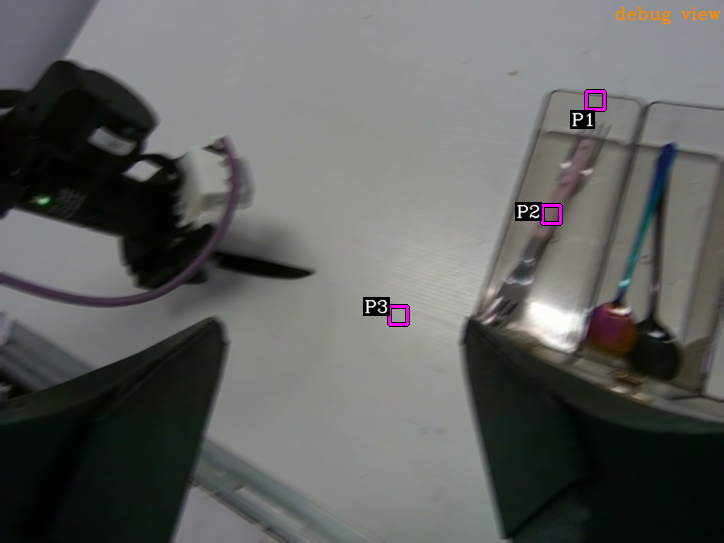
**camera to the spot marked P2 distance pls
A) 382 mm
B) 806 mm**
A) 382 mm

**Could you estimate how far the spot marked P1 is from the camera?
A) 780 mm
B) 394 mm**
B) 394 mm

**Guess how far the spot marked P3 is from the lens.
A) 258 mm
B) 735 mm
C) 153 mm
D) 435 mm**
D) 435 mm

